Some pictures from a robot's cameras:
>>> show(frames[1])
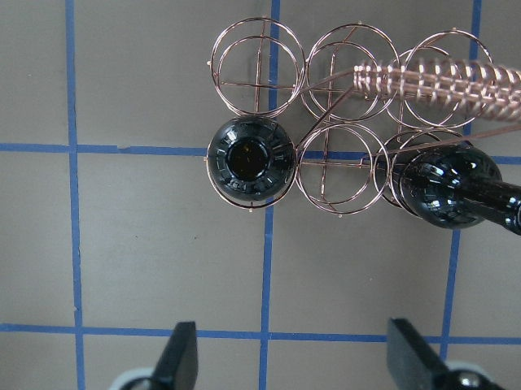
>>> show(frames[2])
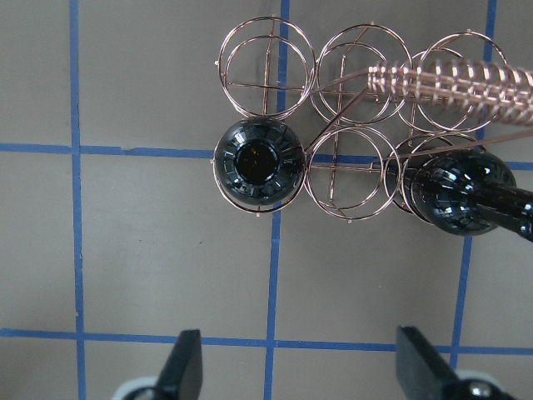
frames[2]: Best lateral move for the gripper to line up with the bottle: right.
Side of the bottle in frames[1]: right.
